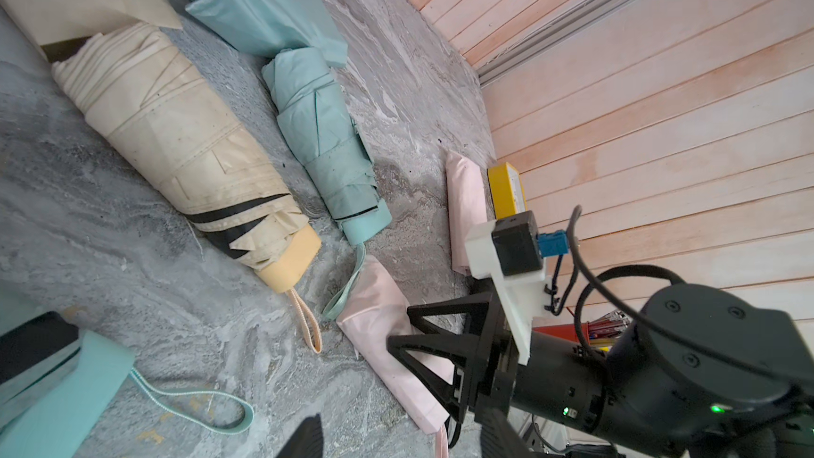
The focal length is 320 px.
side-to-side offset of the mint sleeve located at column 252, row 5 from fingertips
Roughly is fine. -> 0.10 m to the left
What's the left/right, up/down, in/out move that gets the jaws onto the cream sleeve located at column 70, row 0? Roughly is fine. -> 0.16 m to the left, 0.12 m up, 0.13 m forward
Up or down, and how much, to bring the fingers in line with the mint sleeve located at column 252, row 5 in the wrist camera picture? Roughly is fine. -> 0.13 m up
If the hand keeps moving straight where it points, how far until the fingertips are level with the mint sleeve located at column 252, row 5? Roughly is fine. -> roughly 0.20 m
